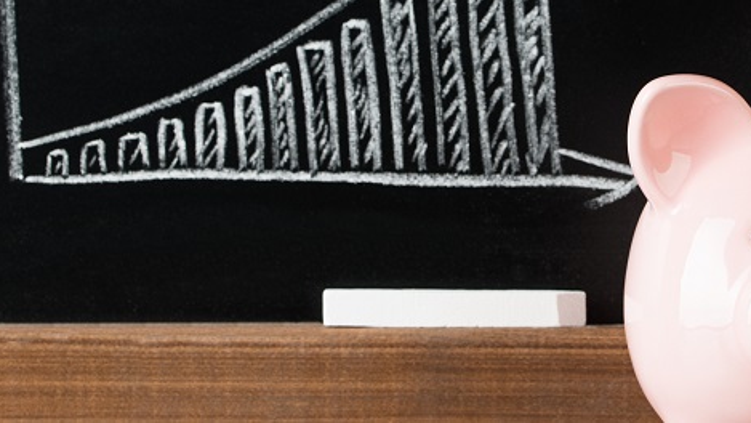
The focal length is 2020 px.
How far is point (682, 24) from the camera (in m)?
0.973
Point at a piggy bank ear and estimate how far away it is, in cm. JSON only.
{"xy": [682, 132], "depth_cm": 76.2}
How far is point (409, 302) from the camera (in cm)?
95.4
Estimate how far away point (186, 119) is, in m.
0.980
